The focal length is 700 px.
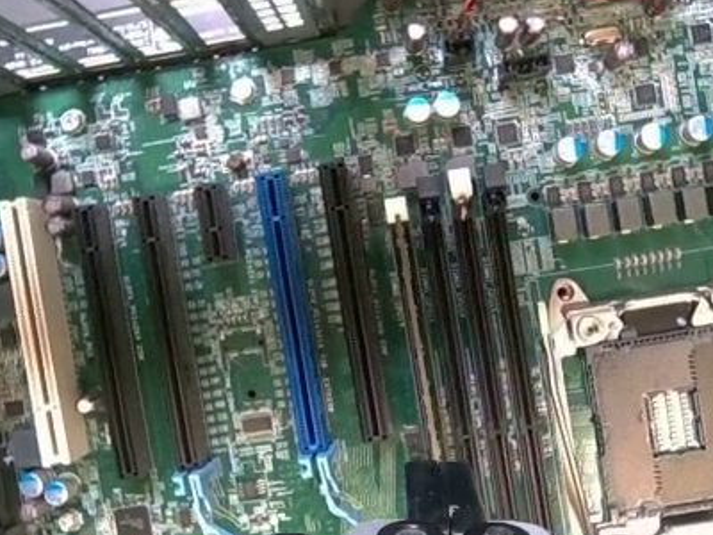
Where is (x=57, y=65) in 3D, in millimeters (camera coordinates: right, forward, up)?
(-94, 225, 64)

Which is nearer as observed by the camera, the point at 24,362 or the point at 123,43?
the point at 123,43

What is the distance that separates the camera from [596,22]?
0.741ft

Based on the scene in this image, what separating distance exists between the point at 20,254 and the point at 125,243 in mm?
32

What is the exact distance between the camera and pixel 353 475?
9.12 inches

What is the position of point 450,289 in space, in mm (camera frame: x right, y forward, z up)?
(30, 226, -7)

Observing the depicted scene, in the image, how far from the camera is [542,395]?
0.225 meters

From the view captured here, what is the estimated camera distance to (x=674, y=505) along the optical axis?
0.220 metres

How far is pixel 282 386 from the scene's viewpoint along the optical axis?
0.767 ft

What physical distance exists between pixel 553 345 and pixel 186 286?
4.82 inches

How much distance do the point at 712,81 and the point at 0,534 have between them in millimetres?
269

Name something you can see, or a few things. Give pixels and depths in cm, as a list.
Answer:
- motherboard (261, 366): 23.4 cm
- empty processor socket (672, 421): 22.2 cm

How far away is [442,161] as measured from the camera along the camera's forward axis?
22.9 centimetres

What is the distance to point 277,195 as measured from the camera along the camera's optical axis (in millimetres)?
223

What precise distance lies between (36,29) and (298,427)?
0.138 meters

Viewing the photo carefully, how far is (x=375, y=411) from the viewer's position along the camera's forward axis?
0.734 ft

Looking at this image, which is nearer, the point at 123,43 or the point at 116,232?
the point at 123,43
